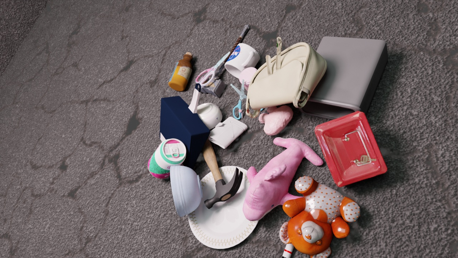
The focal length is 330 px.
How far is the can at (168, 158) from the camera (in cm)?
104.9
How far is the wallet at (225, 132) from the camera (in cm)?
104.3
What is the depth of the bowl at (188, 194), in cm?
95.6
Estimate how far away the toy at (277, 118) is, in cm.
99.9
